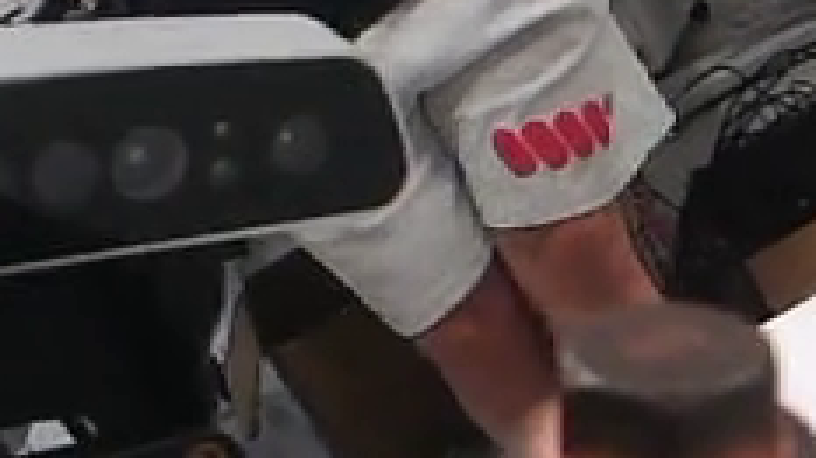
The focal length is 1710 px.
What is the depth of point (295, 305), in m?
2.246
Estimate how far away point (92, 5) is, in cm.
200.4
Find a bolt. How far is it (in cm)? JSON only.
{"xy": [670, 386], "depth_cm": 9.9}
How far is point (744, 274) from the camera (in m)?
2.056
